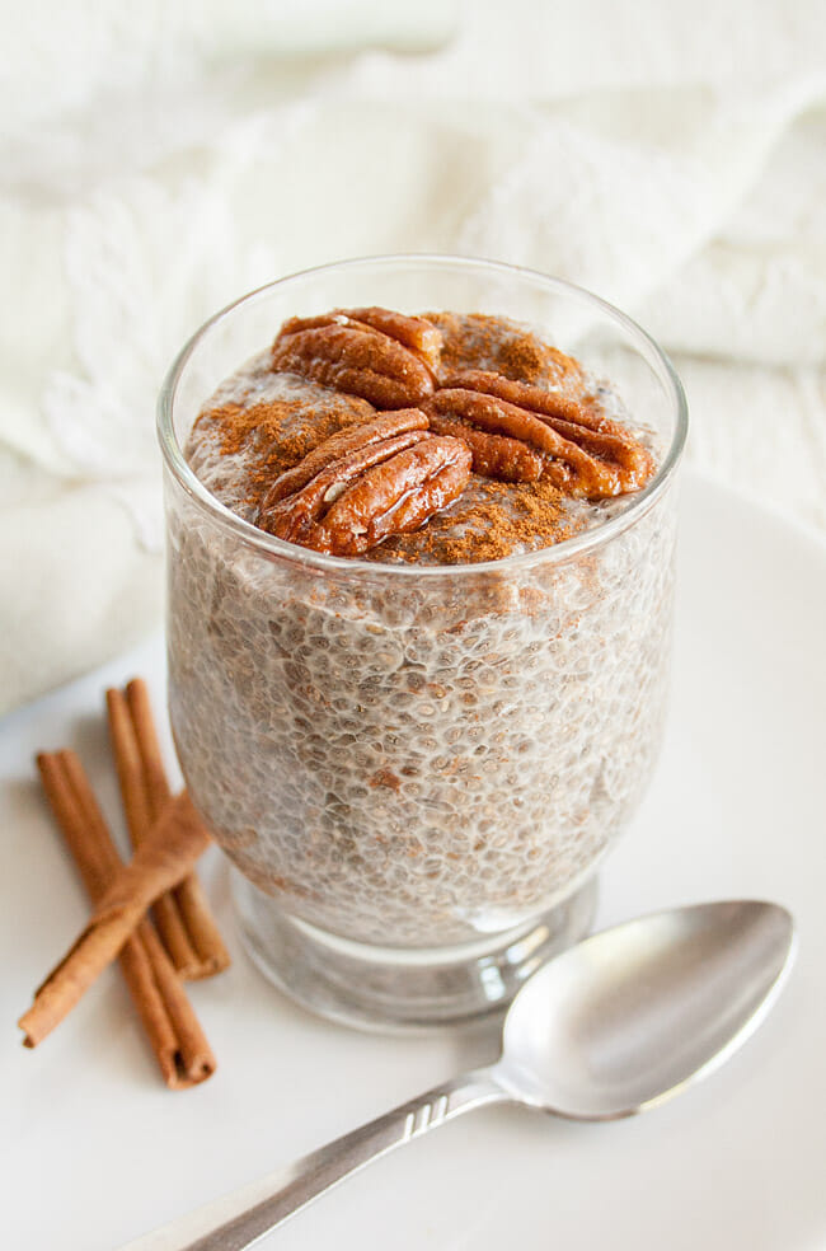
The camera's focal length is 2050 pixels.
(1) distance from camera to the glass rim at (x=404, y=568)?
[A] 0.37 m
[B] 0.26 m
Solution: [B]
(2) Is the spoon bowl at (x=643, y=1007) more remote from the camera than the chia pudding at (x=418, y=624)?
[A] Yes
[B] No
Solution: [A]
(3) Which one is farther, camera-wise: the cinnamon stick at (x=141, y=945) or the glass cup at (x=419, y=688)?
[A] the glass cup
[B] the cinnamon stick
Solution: [B]
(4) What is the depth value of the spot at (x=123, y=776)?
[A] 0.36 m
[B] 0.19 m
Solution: [A]
